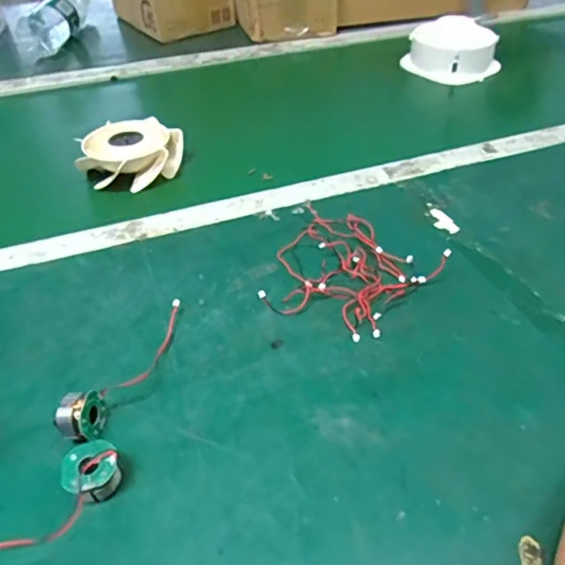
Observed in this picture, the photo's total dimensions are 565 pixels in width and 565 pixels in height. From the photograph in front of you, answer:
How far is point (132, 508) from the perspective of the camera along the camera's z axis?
1.106ft

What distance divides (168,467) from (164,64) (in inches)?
28.25

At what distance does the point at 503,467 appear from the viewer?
33.7 cm

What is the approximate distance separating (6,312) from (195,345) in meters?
0.168

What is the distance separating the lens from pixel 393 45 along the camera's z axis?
886 millimetres

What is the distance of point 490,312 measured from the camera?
1.435 ft

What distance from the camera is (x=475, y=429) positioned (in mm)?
355

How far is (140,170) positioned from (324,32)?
1.740 ft

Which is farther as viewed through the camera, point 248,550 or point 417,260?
point 417,260

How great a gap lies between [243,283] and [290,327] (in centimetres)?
6.8

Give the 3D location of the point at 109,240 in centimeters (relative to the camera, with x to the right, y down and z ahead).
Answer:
(-16.5, -4.0, 53.7)

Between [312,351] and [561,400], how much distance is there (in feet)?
0.605

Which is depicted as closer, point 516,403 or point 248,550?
point 248,550

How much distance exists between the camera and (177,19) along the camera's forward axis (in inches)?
37.51

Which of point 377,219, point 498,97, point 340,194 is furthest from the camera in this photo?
point 498,97

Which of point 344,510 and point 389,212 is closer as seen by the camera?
point 344,510

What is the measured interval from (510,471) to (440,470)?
0.045 meters

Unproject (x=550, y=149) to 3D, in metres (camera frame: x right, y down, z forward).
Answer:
(0.329, -0.164, 0.636)

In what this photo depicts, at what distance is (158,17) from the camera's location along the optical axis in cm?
93.2

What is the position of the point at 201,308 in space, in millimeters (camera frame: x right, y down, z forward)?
(-67, 22, 463)

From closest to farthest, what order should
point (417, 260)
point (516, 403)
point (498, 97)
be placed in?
1. point (516, 403)
2. point (417, 260)
3. point (498, 97)

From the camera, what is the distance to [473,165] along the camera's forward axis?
0.617 meters

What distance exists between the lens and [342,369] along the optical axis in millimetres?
403
